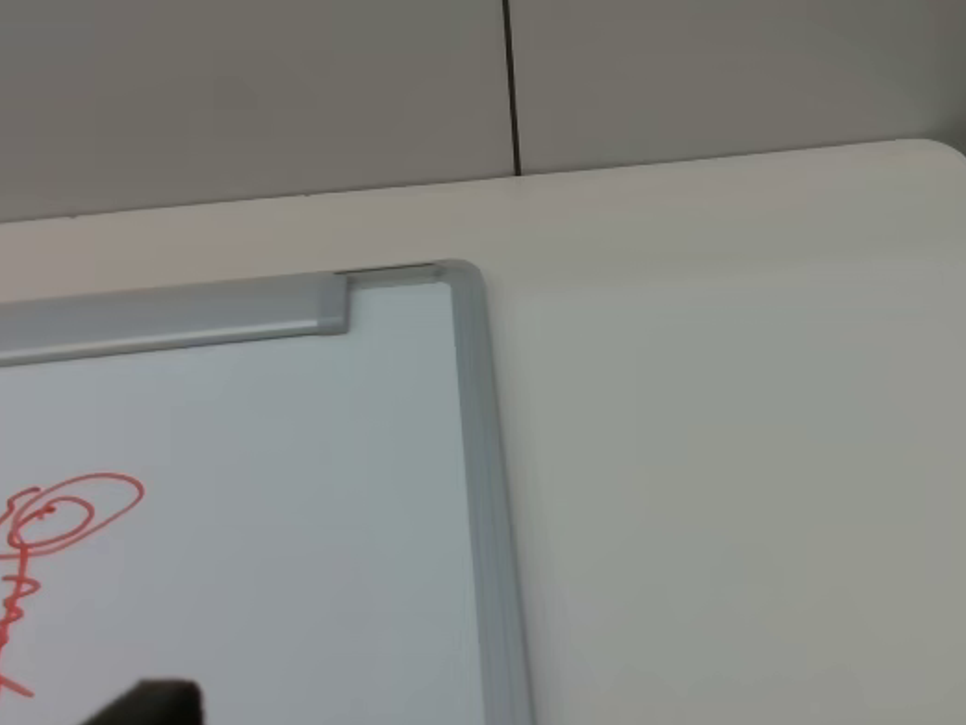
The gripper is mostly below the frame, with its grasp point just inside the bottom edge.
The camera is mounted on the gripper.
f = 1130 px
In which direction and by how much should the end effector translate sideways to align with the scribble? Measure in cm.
22.8cm to the left.
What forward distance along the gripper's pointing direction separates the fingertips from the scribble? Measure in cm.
32.9cm.
